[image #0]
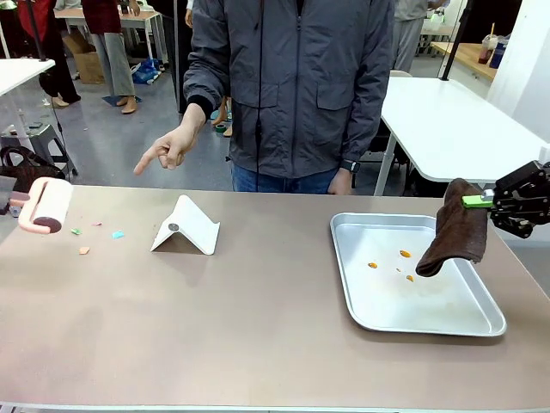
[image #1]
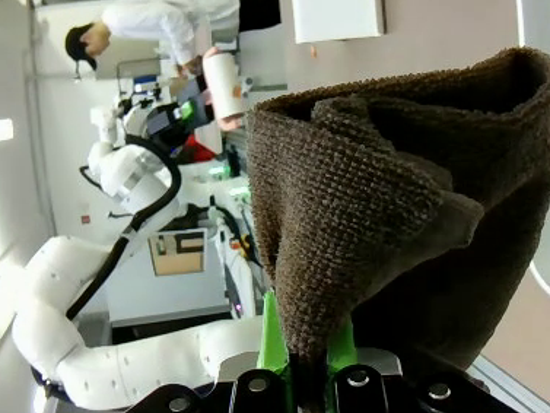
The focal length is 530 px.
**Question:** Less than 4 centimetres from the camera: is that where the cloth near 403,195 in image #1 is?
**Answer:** No

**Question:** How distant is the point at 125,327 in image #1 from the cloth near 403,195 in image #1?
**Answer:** 642 centimetres

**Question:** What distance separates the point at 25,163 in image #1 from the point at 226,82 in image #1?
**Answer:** 504 centimetres

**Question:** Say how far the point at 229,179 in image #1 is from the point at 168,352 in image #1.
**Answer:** 172 centimetres

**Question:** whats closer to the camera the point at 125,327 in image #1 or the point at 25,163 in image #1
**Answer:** The point at 25,163 in image #1

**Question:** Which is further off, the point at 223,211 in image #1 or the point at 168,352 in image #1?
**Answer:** The point at 223,211 in image #1

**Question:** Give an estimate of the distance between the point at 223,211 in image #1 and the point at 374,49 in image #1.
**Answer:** 197 centimetres

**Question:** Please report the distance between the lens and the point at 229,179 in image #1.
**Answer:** 254 centimetres

